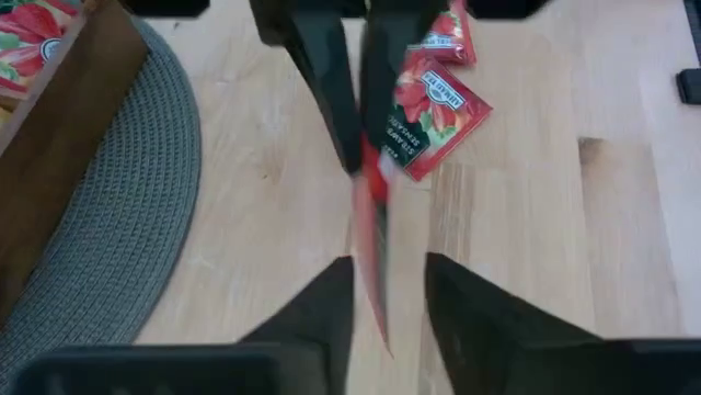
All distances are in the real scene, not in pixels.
distance from point (55,153) to point (423,184) is roughly 214 millimetres
The distance separating point (320,117) and point (75,29) is roughly 147 millimetres.
The Euclidean distance from point (609,326) to point (184,206) measures 250 millimetres.
Measured from the camera, point (510,159) is 225 millimetres away.
Subtracting the depth of point (609,326) from that of point (320,117) gives 48 millimetres.
The depth at point (75,29) is 199 millimetres.
